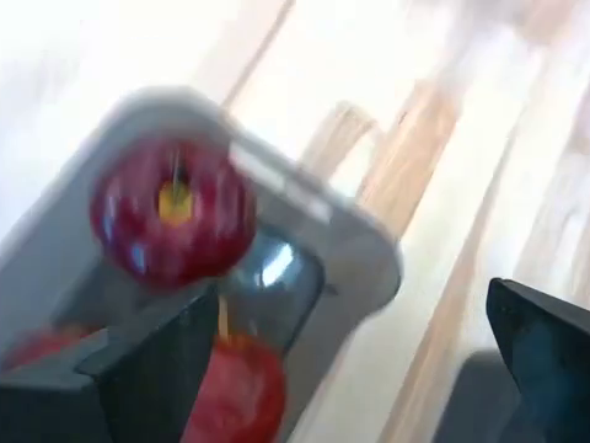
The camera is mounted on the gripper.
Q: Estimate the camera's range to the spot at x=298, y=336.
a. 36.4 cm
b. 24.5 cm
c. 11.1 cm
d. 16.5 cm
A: b
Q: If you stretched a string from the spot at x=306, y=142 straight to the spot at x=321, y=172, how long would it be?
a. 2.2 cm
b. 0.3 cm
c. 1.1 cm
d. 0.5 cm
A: a
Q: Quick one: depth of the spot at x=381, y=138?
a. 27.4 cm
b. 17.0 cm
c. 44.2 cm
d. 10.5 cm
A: a
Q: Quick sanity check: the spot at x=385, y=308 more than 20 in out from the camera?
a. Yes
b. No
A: b
